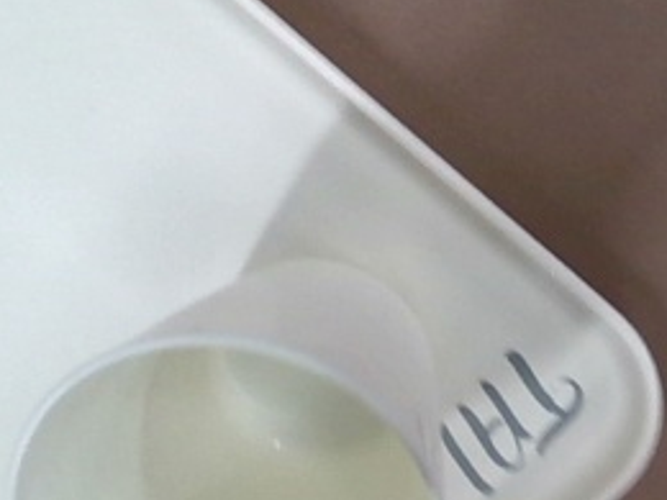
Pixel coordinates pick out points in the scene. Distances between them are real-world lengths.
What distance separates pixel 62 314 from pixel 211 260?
4.2cm

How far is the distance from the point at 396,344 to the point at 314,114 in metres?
0.058

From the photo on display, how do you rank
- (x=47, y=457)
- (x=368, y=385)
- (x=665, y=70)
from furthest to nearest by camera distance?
(x=665, y=70) → (x=47, y=457) → (x=368, y=385)

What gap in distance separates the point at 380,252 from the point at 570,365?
0.054 meters

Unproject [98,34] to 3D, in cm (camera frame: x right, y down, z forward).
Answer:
(-5.1, -4.8, 24.1)

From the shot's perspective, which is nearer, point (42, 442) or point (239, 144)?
point (42, 442)

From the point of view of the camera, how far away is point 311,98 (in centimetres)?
23.5

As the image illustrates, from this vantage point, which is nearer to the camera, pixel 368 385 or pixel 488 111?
pixel 368 385

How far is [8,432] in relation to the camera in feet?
0.913

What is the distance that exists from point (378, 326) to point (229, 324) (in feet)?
0.163

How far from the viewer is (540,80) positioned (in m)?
0.227

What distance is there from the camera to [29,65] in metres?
0.246

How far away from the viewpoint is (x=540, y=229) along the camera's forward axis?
23.6 centimetres

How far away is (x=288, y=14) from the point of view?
0.235 metres

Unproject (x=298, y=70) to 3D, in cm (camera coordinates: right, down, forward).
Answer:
(-0.7, -4.0, 23.4)

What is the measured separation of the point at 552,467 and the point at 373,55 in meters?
0.111

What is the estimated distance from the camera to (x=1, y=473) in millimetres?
283

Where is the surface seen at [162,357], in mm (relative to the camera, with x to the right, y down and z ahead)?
(-39, 26, 246)

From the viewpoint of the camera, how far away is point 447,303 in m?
0.241

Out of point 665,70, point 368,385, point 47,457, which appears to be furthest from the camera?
point 665,70

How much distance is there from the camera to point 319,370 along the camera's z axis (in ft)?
0.528

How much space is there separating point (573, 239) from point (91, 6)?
4.79 inches

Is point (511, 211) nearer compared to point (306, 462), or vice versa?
point (511, 211)
